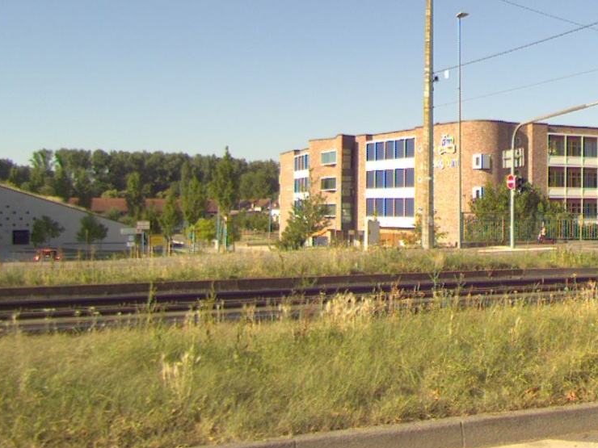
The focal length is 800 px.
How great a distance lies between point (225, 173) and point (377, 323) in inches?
1435

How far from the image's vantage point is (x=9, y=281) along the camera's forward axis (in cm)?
1268

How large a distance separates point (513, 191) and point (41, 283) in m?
33.4

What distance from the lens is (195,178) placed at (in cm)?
5124

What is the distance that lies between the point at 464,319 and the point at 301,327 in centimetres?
153

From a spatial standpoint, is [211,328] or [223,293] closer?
[211,328]

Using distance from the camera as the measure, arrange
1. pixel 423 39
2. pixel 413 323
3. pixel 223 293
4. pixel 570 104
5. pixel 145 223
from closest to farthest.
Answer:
pixel 413 323
pixel 223 293
pixel 570 104
pixel 423 39
pixel 145 223

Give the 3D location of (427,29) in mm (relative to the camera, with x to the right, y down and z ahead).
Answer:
(5737, -8316, 34756)

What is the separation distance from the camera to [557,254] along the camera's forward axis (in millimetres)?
16450

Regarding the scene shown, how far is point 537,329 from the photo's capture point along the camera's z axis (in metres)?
6.48

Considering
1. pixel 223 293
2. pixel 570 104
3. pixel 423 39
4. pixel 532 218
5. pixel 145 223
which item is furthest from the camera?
pixel 145 223

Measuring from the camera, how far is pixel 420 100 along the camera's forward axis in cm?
3485

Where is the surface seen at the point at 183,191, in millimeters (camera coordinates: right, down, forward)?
(-6853, -1972, 51529)

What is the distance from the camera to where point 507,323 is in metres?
6.69

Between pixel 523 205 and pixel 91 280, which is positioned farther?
pixel 523 205

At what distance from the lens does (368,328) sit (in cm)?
635

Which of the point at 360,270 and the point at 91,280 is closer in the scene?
the point at 91,280

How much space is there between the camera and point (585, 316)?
705 cm

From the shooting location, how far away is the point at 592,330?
624 cm

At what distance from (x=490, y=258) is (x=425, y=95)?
2011 centimetres

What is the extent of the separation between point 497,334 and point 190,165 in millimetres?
46291

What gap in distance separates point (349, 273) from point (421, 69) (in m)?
22.1

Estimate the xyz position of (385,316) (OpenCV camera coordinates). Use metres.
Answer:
(0.79, 0.81, 7.20)
